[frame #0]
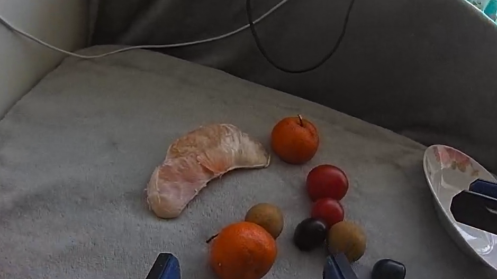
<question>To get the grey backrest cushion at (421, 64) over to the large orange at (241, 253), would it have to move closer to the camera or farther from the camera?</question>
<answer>closer</answer>
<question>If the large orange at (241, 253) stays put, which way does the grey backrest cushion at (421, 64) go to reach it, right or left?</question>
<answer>left</answer>
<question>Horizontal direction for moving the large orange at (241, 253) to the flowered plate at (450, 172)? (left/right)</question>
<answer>right</answer>
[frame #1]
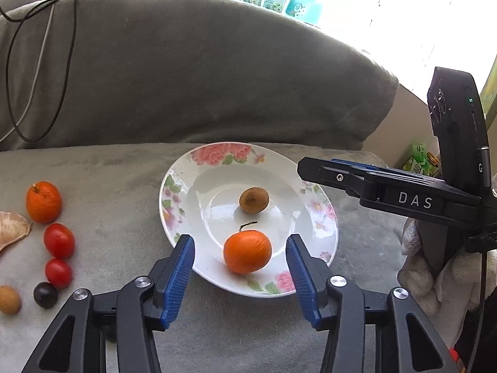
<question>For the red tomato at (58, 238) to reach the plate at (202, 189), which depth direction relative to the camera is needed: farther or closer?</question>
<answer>farther</answer>
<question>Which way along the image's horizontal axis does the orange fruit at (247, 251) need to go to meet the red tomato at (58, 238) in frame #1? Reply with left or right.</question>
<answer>left</answer>
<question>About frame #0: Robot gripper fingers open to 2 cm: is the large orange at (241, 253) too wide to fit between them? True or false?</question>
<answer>true</answer>
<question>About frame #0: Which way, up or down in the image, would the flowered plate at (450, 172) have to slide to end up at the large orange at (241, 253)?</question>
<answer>down</answer>
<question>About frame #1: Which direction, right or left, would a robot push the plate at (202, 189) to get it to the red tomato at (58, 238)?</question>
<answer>left</answer>
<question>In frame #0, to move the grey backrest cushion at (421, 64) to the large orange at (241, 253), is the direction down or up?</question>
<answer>down</answer>
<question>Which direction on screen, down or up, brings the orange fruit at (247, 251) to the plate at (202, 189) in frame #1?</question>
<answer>up</answer>
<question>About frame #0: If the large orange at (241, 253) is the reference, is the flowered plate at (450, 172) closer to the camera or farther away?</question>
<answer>farther</answer>
